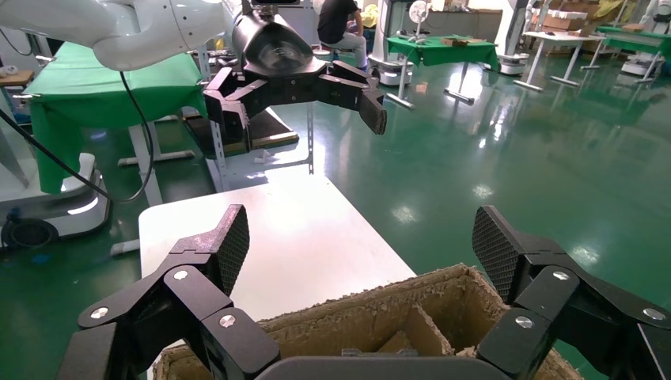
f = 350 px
Say whether the divided cardboard box located at (372, 296) sits closer to the lens than the point at (616, 223) does.
Yes
In this photo, does the point at (656, 129) lie less than 700 centimetres from the point the shot was taken from?
Yes
Could you tell me how far apart the divided cardboard box located at (372, 296) and the point at (627, 220) really are? No need to be exact. Say it as you would aloud.
Two hundred fifty-seven centimetres
How far do you reckon the point at (492, 89) is from the point at (149, 80)? No need to be exact. Say it as you would aloud.
Four hundred forty-seven centimetres
Tell me if the point at (627, 220) is farther away than the point at (346, 226).
Yes
Camera distance of the point at (492, 89)? No need to be exact. Say it as you would aloud.
Four hundred sixty-six centimetres
What's the camera depth reading for the point at (122, 158)? No need to be exact. Say it as you would aloud.
Two hundred fifty centimetres
Report the depth value at the point at (149, 80). No need to be exact. Say it as you would aloud.
One hundred thirty-five centimetres
